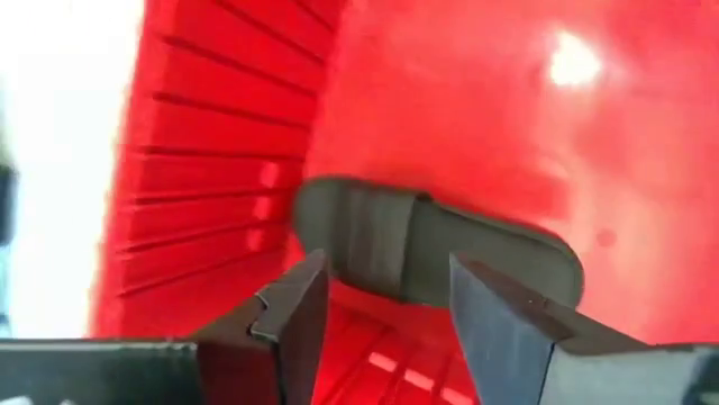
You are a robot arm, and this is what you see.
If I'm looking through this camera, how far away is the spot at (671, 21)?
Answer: 26.0 cm
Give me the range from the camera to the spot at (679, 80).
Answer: 26.1 cm
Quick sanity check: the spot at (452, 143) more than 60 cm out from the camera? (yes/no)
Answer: No
